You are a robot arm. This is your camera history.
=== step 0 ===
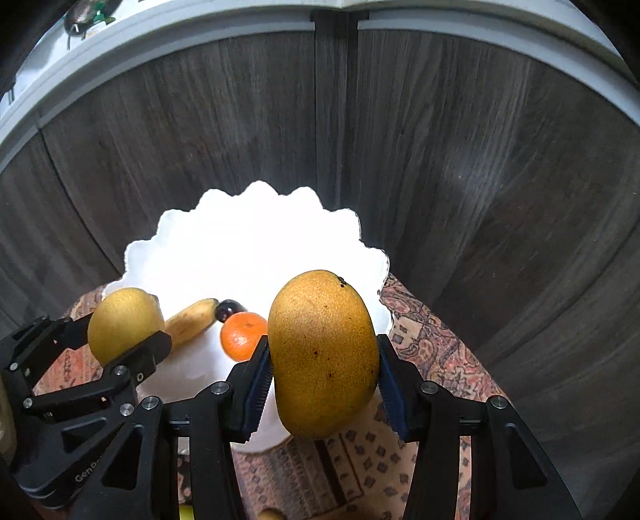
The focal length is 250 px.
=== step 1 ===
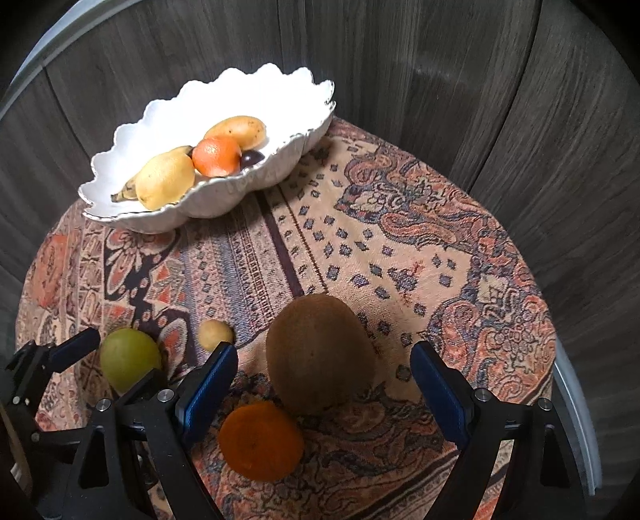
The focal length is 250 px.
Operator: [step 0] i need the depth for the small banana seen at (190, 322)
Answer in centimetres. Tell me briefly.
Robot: About 21.3 cm from the camera.
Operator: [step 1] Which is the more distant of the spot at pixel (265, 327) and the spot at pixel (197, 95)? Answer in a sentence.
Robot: The spot at pixel (197, 95) is further.
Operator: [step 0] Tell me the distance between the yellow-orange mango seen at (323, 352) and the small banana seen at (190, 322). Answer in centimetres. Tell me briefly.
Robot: Straight line: 17.9 cm.
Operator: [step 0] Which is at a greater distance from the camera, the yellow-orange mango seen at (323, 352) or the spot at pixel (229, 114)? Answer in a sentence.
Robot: I think the spot at pixel (229, 114).
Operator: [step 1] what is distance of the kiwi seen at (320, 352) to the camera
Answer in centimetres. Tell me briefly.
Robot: 10.4 cm.
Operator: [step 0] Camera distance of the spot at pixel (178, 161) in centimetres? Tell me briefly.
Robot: 27.2 cm or so.
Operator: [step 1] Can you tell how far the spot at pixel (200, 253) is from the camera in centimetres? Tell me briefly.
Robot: Roughly 18.6 cm from the viewpoint.
